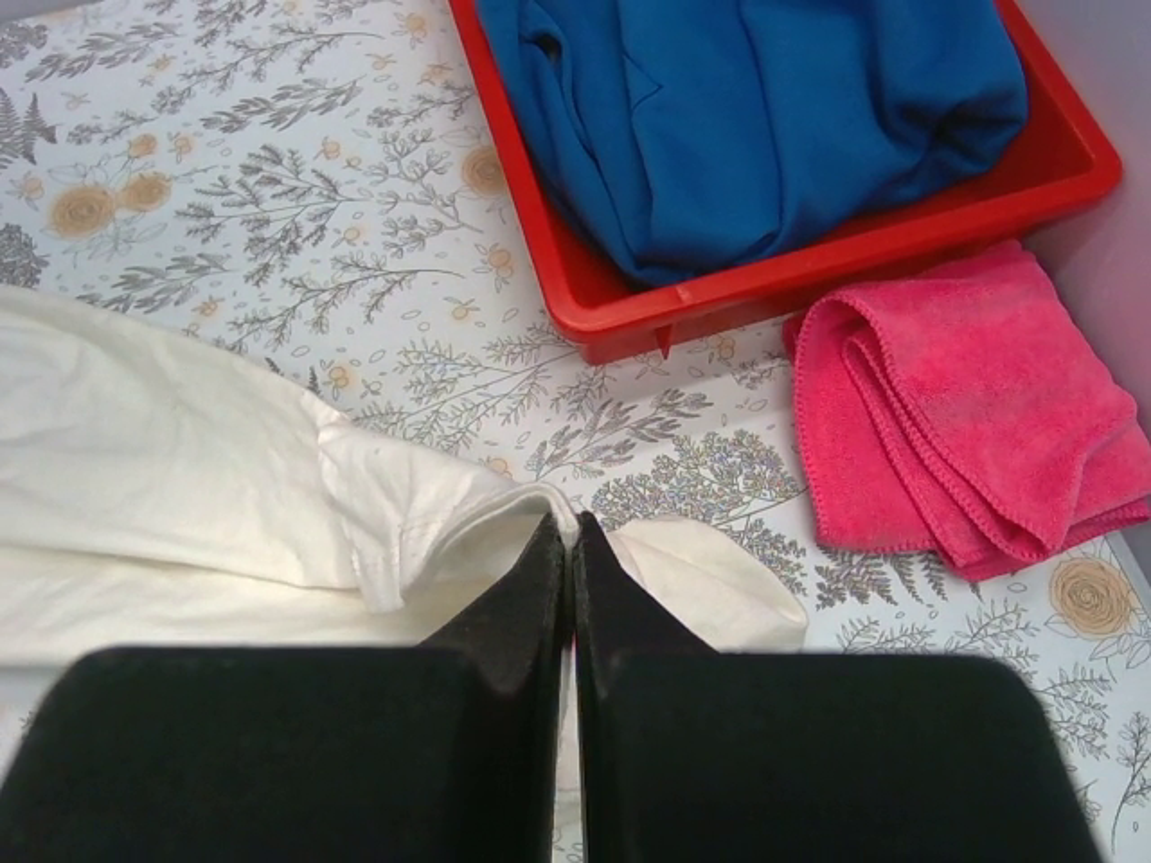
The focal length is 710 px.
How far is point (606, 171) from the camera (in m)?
0.36
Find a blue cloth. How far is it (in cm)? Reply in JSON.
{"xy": [705, 133], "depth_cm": 34.4}
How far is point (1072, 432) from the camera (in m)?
0.35
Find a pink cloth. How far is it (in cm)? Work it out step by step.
Location: (964, 427)
Edge pixels: (804, 464), (1111, 378)
Size in the image = √((1111 - 804)² + (464 - 378)²) = 319 px
Physical size ≈ 16.8 cm
Depth = focal length · physical size / size in the image = 710 · 16.8 / 319 = 37.4 cm
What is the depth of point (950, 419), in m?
0.35
